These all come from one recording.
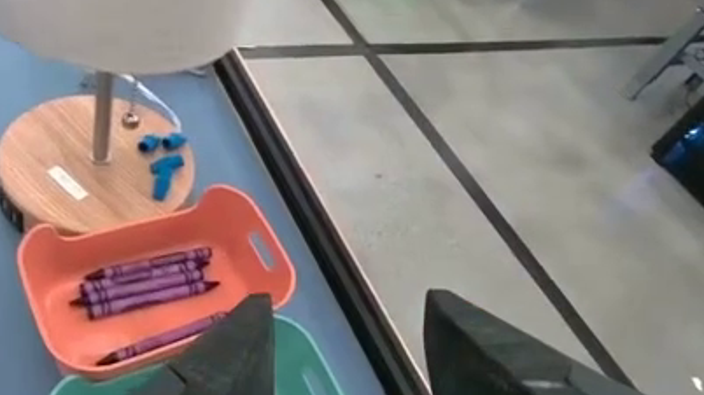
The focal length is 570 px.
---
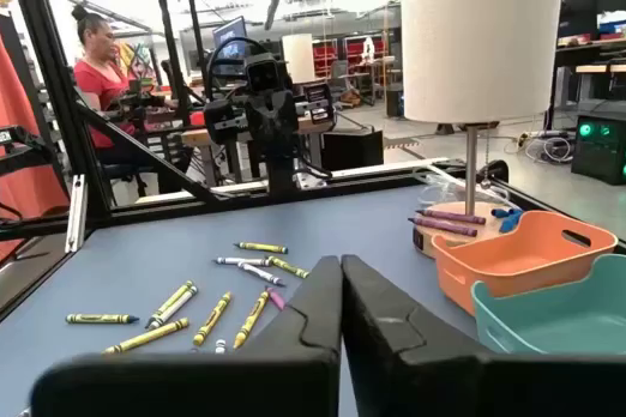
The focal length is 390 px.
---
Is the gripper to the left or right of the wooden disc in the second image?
left
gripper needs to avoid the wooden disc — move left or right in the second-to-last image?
right
